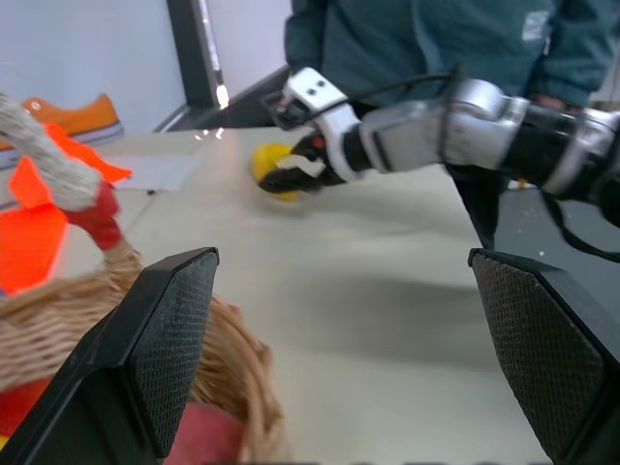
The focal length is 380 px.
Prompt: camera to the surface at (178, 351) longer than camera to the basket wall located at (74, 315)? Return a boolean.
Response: false

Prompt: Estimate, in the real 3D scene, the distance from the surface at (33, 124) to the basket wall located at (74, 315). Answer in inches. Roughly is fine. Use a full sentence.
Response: The segment joining the surface at (33, 124) and the basket wall located at (74, 315) has a length of 5 in.

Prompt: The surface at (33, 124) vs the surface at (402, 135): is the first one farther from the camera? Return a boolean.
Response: false

